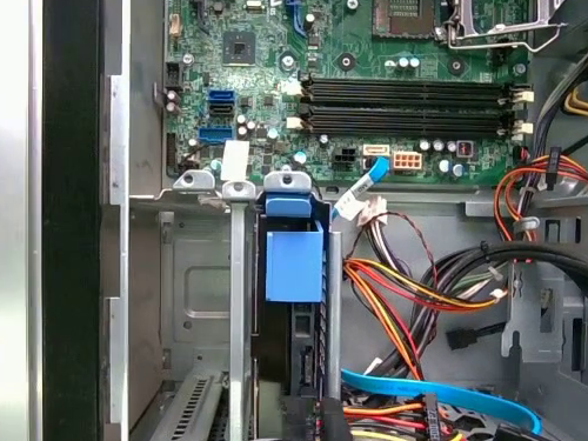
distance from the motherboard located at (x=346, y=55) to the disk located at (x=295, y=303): 8.0 inches.
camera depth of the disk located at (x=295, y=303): 7.0 inches.
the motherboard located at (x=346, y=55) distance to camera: 12.6 inches.
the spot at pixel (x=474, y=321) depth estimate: 13.2 inches.
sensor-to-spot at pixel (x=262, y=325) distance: 7.0 inches.
